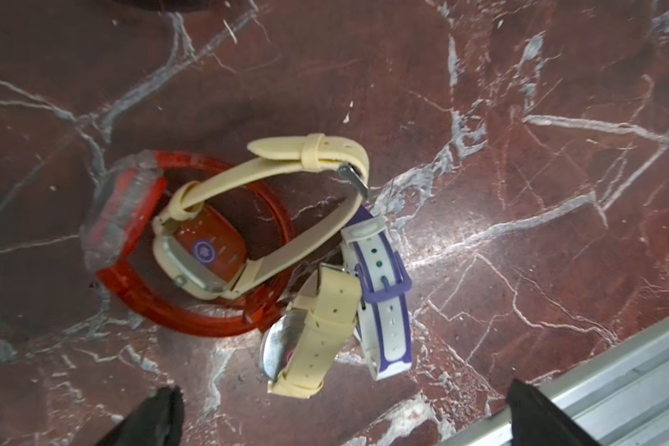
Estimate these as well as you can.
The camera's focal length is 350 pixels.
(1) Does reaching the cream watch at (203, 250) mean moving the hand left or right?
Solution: left
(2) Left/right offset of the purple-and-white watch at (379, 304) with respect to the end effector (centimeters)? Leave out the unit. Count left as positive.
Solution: -1.3
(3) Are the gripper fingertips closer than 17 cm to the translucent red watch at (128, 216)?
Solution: Yes
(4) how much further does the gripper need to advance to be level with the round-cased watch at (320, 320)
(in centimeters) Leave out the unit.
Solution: 2.6
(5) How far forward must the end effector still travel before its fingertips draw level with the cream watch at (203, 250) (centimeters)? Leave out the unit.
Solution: 4.9
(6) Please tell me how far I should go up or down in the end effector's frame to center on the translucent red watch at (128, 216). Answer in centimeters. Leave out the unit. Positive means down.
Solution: -3.3
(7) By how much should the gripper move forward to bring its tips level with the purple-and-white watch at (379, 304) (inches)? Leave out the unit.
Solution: 1.5
